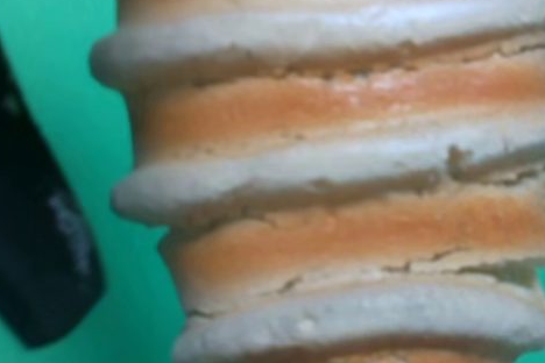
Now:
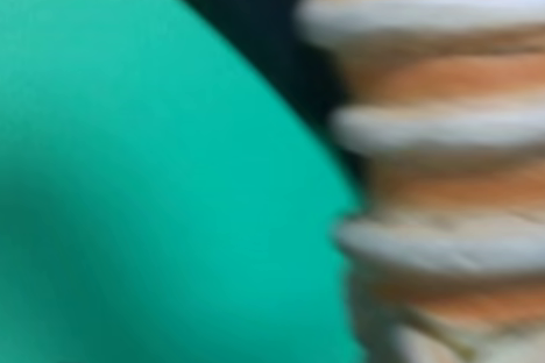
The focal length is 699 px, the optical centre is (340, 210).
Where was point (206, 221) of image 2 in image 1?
hidden
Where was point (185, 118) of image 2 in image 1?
hidden
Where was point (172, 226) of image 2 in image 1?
hidden
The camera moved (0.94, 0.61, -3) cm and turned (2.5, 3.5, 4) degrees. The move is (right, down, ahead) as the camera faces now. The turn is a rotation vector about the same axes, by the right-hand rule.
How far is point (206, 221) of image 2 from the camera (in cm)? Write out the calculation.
Match in image 1: hidden, so can't triangulate
Depth by eye ≈ 35.7 cm
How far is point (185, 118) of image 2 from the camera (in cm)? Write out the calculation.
Match in image 1: hidden, so can't triangulate
Depth by eye ≈ 36.6 cm
